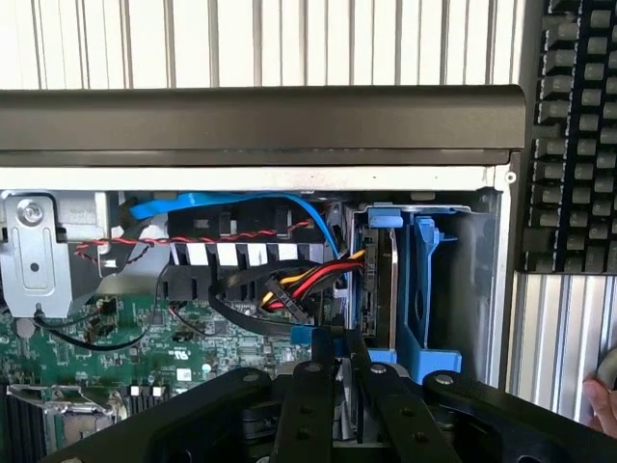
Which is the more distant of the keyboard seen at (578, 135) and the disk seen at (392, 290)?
the keyboard

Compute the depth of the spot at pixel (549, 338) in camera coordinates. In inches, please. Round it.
~14 inches

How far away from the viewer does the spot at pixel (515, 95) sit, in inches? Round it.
~7 inches

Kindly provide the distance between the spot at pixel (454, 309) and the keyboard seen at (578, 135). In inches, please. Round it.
~8 inches

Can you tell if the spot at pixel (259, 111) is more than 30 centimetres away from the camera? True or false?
false

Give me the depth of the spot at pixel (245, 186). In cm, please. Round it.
~18 centimetres

